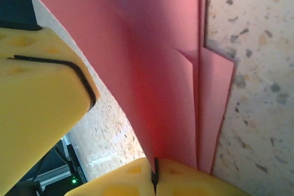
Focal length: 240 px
fingertips to the paper at <139, 23> - 5.6 centimeters.
